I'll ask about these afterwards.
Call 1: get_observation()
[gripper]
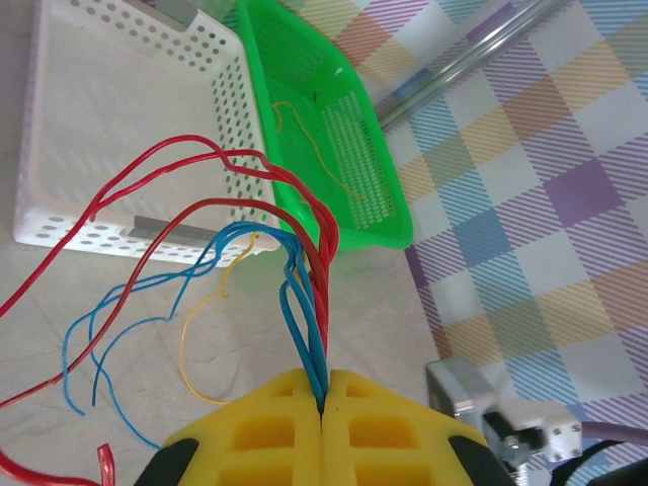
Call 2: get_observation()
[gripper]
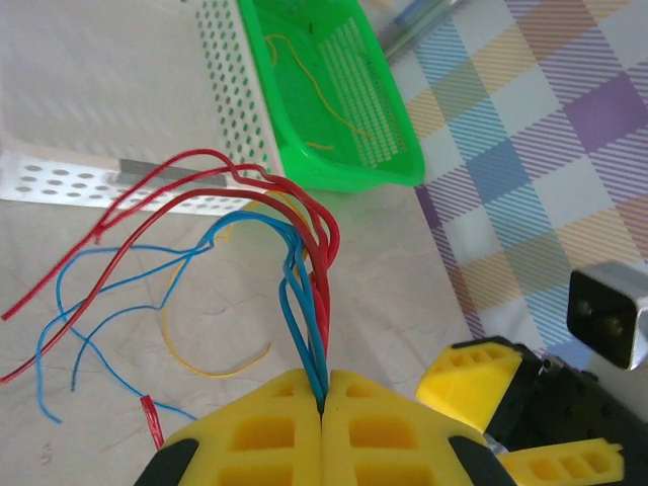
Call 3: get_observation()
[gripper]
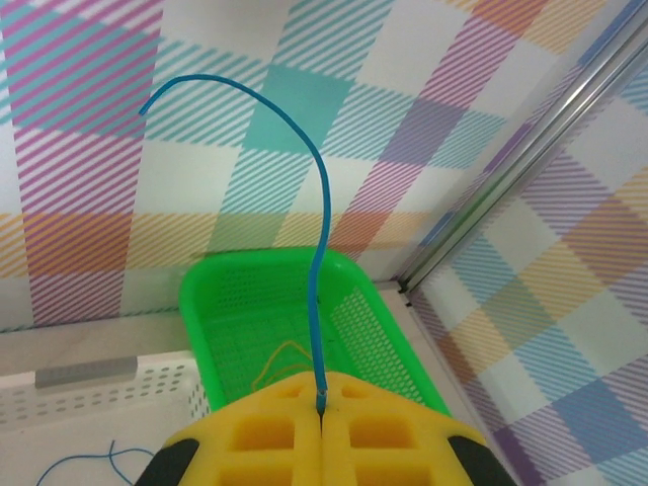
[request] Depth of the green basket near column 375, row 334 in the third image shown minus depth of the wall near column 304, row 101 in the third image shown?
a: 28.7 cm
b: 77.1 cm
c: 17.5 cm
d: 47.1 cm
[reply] c
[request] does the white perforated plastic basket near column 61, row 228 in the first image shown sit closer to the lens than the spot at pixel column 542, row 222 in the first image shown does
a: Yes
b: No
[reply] a
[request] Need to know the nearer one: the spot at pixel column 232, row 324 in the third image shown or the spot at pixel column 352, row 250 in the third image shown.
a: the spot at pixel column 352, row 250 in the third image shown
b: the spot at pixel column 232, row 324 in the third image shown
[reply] b
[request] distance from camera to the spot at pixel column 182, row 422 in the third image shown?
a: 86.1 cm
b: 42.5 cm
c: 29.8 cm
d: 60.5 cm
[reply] b
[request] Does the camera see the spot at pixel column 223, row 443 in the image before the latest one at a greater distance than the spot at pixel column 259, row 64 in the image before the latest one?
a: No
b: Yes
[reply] a
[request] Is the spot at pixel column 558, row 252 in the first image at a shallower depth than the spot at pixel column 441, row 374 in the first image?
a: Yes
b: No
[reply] b
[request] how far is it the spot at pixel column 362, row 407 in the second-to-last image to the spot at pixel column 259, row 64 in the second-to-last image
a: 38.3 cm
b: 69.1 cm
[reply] a
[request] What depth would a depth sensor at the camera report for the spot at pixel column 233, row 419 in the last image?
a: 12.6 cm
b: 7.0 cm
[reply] b
